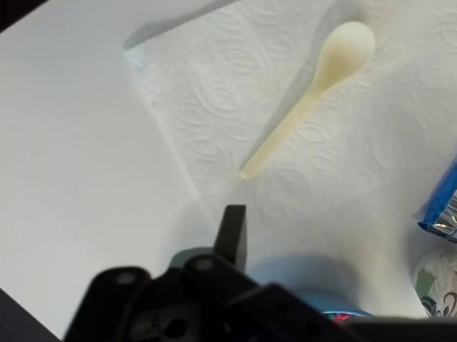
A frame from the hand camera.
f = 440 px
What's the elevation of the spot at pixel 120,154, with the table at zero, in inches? 0in
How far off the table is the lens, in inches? 13in
